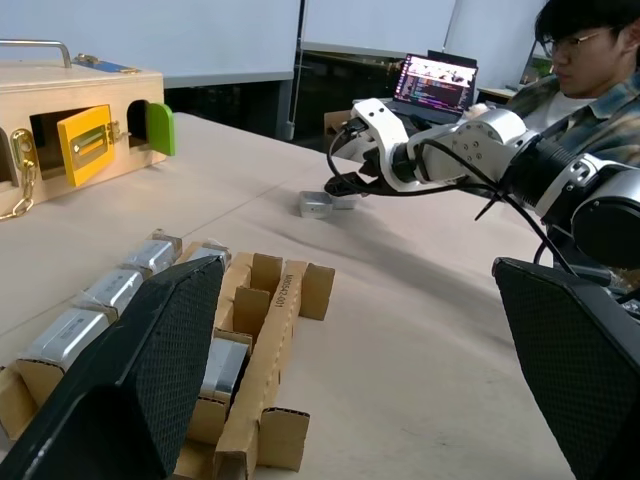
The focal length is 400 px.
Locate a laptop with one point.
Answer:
[435,85]

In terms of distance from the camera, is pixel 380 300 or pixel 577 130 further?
pixel 577 130

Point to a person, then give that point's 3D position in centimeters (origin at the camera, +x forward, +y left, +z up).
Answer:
(589, 70), at (85.2, -58.9, 37.8)

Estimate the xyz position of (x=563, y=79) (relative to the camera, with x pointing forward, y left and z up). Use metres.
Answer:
(0.891, -0.556, 0.375)

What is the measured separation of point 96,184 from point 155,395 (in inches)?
20.51

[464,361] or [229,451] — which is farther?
[464,361]

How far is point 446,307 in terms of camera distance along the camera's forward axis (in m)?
0.37

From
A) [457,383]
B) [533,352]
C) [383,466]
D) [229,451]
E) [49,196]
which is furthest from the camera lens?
[49,196]

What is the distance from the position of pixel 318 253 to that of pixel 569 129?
756 millimetres

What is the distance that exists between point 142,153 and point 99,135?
0.09 meters

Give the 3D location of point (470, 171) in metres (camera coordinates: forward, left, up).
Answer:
(0.362, -0.138, 0.066)

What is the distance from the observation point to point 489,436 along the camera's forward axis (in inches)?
9.91

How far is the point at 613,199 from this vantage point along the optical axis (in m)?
0.28

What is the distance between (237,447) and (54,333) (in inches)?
4.93

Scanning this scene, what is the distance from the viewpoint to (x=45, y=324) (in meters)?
0.29

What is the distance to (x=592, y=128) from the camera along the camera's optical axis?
835 millimetres

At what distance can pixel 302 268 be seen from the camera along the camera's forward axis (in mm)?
329

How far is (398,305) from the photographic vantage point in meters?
0.36

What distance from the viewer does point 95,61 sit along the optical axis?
536 mm
